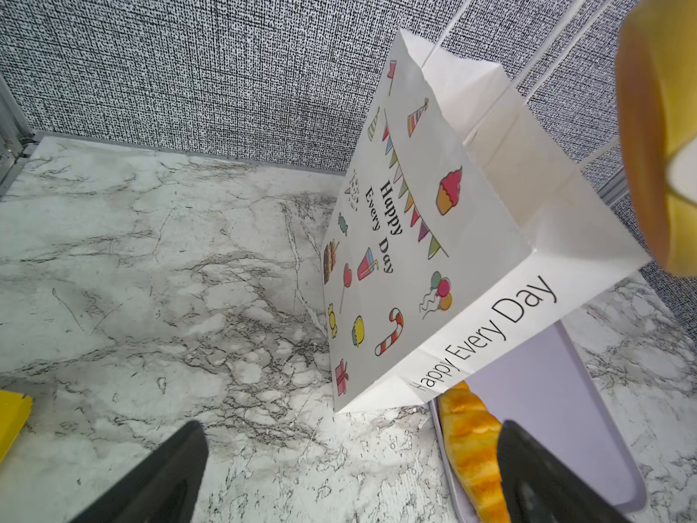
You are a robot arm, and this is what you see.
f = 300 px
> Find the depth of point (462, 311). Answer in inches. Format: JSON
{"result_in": 5.9}
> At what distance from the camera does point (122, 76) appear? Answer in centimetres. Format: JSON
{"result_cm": 42.8}
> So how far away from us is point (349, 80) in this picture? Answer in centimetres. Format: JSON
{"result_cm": 48.5}
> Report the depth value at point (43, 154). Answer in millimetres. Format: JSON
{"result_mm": 409}
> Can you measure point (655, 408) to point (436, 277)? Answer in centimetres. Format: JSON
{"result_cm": 54.2}
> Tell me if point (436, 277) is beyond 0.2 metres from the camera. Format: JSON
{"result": false}
